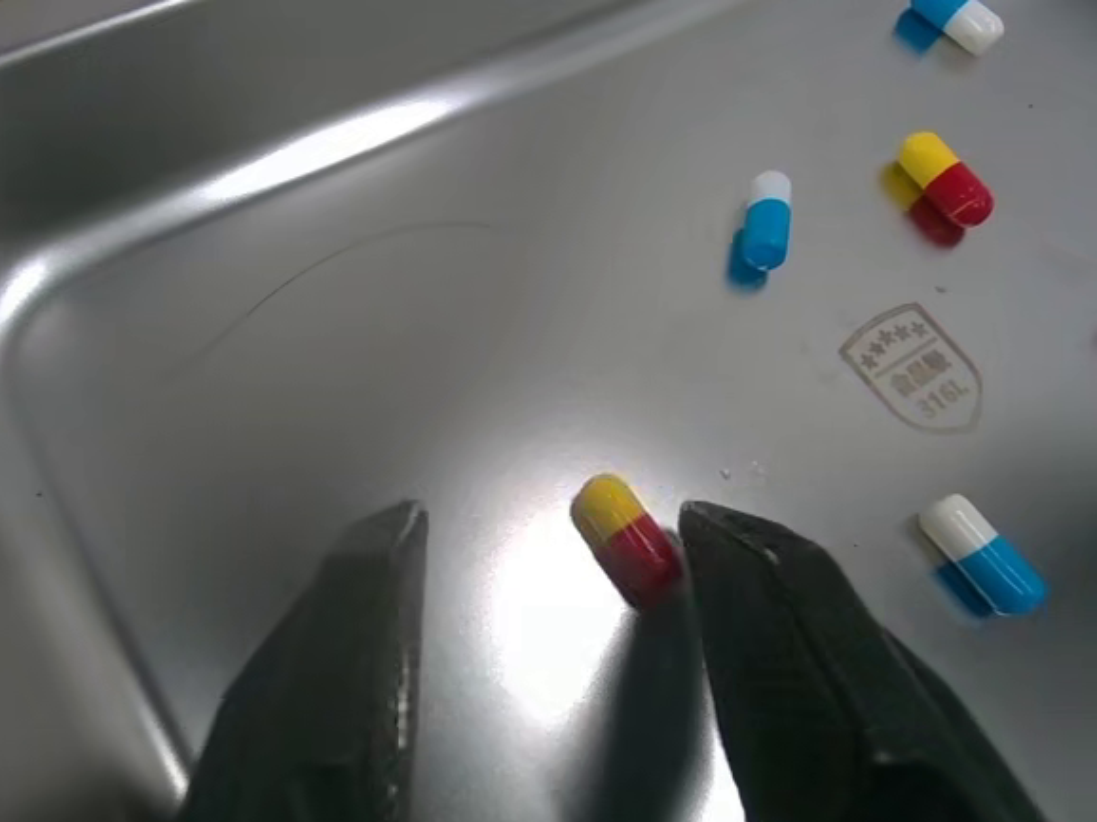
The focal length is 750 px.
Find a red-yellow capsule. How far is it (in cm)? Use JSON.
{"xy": [623, 541], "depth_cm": 10.3}
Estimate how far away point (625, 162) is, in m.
0.13
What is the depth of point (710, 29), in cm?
14.8
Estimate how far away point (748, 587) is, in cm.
7.9
